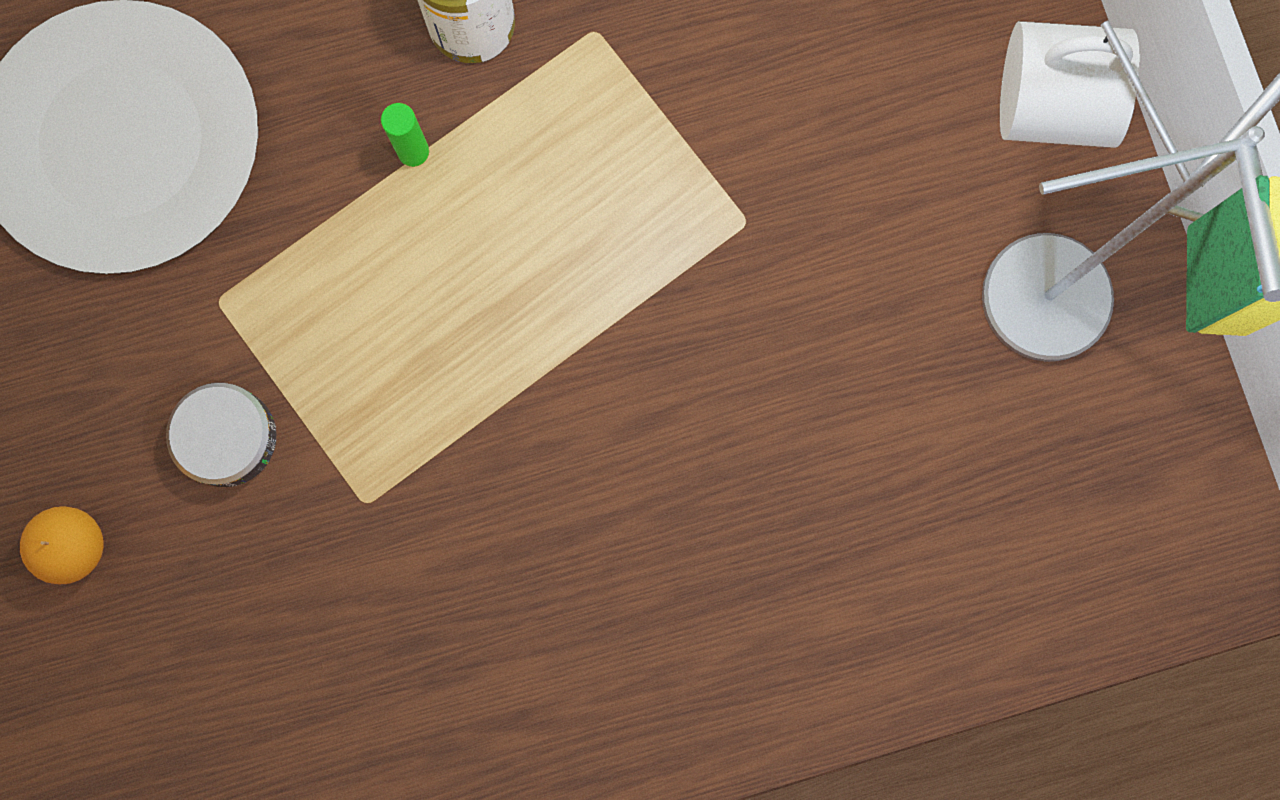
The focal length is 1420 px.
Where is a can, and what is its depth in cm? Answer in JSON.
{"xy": [221, 435], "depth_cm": 117.8}
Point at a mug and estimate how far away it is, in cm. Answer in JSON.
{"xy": [1067, 85], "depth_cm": 94.4}
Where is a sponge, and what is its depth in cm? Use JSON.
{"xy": [1229, 267], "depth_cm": 83.5}
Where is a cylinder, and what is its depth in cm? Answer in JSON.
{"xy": [405, 134], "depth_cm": 116.8}
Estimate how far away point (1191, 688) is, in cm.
188.1
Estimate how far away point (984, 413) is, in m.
1.218
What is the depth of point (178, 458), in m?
1.175
